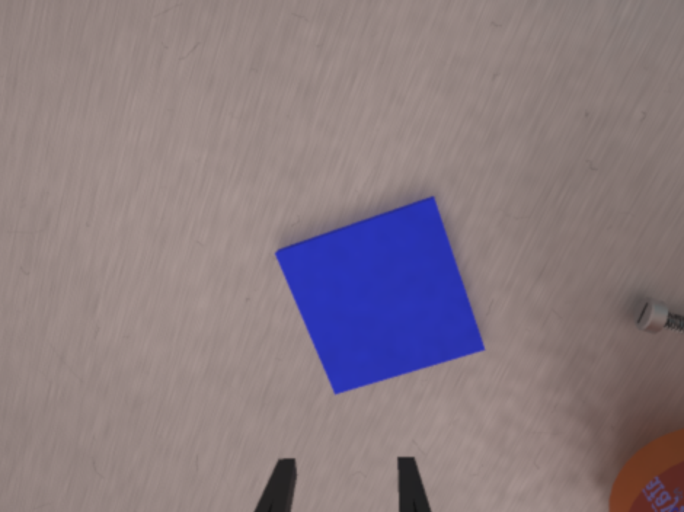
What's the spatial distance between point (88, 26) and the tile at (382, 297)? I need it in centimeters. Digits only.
12.6
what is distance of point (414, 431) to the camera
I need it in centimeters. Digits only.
20.3
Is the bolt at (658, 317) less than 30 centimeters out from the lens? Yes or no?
yes
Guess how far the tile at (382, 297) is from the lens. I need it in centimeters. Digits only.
18.4
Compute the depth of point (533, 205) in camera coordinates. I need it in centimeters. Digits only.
17.5
